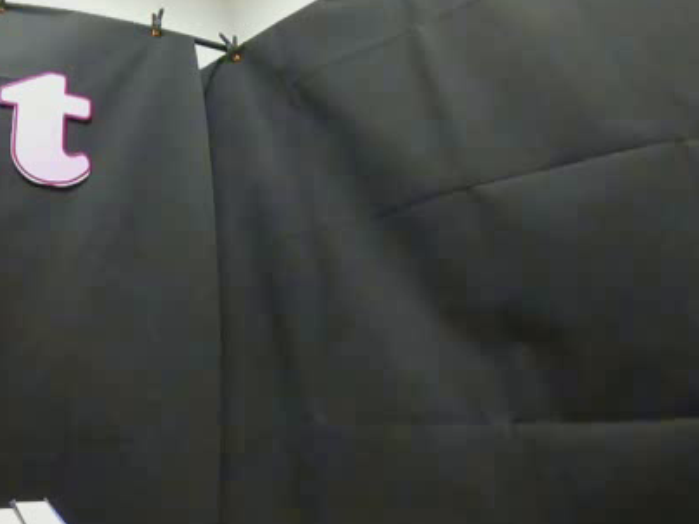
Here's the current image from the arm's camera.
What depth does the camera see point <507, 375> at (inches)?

29.6

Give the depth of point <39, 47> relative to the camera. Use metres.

1.058

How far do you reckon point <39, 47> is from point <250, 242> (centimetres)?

70.0

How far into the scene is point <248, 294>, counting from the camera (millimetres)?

1141

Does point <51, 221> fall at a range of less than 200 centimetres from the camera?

Yes

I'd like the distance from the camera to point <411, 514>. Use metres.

0.772

